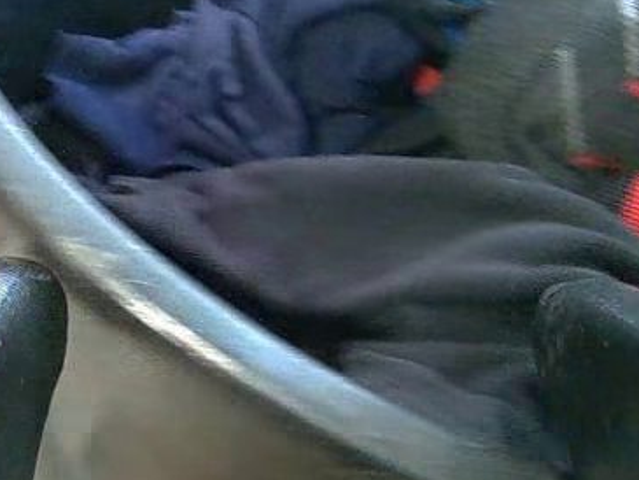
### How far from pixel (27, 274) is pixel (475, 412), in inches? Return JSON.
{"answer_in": 2.8}

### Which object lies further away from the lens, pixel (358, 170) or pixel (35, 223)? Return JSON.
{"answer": "pixel (358, 170)"}

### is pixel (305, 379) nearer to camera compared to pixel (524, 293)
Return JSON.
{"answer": true}

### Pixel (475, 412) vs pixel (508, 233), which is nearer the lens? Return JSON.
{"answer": "pixel (475, 412)"}

